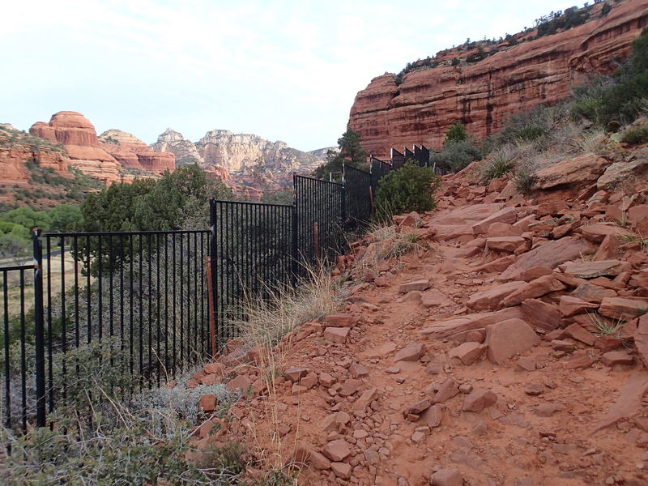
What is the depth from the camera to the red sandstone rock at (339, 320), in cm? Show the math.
Edge pixels: (324, 319), (358, 321)
Actual span across the line of sight ≈ 38.3 cm
Span in the image = sqrt((358 - 324)^2 + (321 - 319)^2) = 34 px
Focal length ≈ 370 px
Depth = focal length * actual span / span in the image = 370 * 38.3 / 34 = 416.8 cm
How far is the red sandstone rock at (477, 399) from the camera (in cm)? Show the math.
Edge pixels: (462, 410), (495, 393)
Actual span across the line of sight ≈ 26.0 cm
Span in the image = sqrt((495 - 462)^2 + (410 - 393)^2) = 37 px
Depth = focal length * actual span / span in the image = 370 * 26.0 / 37 = 260.0 cm
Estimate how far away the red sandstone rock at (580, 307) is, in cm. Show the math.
Edge pixels: (559, 299), (596, 309)
Actual span across the line of sight ≈ 32.6 cm
Span in the image = sqrt((596 - 559)^2 + (309 - 299)^2) = 38 px
Depth = focal length * actual span / span in the image = 370 * 32.6 / 38 = 317.4 cm
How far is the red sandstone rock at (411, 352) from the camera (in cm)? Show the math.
Edge pixels: (395, 354), (424, 353)
Actual span across the line of sight ≈ 26.8 cm
Span in the image = sqrt((424 - 395)^2 + (354 - 353)^2) = 29 px
Depth = focal length * actual span / span in the image = 370 * 26.8 / 29 = 341.9 cm
